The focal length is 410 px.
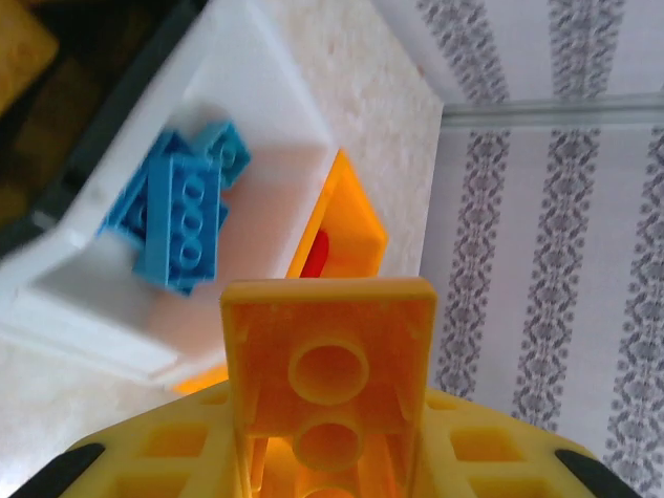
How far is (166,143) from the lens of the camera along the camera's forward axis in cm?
22.0

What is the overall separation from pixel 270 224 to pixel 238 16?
12.0 cm

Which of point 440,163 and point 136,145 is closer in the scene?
point 136,145

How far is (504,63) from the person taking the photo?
569mm

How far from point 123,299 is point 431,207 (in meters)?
0.634

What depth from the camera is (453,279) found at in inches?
29.41

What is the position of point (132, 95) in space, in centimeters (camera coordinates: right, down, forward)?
(-7.2, -5.6, 14.8)

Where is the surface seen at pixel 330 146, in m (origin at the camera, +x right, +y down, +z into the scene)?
(-0.001, -0.067, 0.271)

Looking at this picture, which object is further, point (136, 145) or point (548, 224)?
point (548, 224)

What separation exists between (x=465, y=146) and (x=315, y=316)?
0.761 m

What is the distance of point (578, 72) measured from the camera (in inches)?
22.34

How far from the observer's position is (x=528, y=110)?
0.687 m

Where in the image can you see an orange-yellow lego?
(330, 355)

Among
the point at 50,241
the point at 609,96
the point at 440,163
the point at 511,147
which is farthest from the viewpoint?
the point at 440,163

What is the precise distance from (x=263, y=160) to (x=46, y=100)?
0.458 ft

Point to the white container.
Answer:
(260, 92)

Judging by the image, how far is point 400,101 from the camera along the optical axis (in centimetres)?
55.2

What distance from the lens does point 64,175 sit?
131 mm

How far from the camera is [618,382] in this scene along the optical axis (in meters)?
0.617
